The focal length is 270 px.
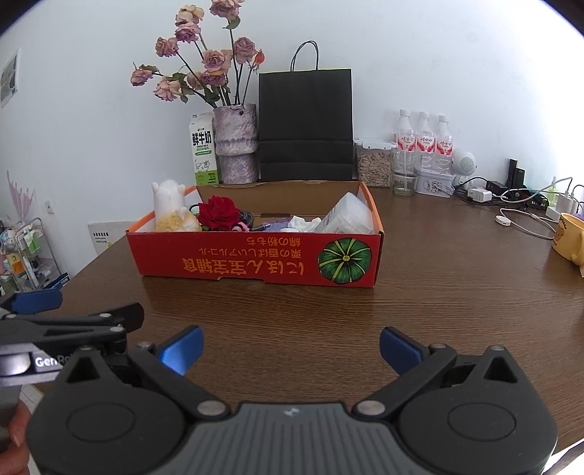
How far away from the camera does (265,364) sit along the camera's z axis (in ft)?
0.74

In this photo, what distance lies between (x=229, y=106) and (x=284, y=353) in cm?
67.4

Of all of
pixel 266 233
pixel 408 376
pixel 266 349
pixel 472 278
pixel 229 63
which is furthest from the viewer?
pixel 229 63

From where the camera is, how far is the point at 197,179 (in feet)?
2.58

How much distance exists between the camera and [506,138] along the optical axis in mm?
614

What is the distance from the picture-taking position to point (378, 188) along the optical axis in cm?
70.0

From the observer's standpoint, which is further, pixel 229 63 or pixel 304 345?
pixel 229 63

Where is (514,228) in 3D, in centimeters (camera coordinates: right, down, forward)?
(50.8, -8.1, 46.4)

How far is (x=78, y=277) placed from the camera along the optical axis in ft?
1.19

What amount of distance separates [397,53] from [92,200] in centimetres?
137.5

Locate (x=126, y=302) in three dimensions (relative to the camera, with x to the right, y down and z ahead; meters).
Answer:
(-0.218, 0.051, 0.306)

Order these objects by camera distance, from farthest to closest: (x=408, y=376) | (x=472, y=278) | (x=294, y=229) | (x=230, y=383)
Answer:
1. (x=294, y=229)
2. (x=472, y=278)
3. (x=230, y=383)
4. (x=408, y=376)

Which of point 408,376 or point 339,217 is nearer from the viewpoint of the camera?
point 408,376

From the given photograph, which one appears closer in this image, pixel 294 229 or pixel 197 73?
pixel 294 229

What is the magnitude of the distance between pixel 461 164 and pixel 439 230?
0.38 meters

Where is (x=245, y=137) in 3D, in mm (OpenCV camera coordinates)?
(-133, -351, 695)

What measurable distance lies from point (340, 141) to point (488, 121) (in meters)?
0.52

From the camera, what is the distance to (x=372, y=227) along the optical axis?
0.30 m

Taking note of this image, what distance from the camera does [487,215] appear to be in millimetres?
526

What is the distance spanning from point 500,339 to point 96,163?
55.28 inches

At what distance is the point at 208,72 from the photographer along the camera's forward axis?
523 mm

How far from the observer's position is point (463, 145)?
2.203 feet

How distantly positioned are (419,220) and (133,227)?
504 millimetres
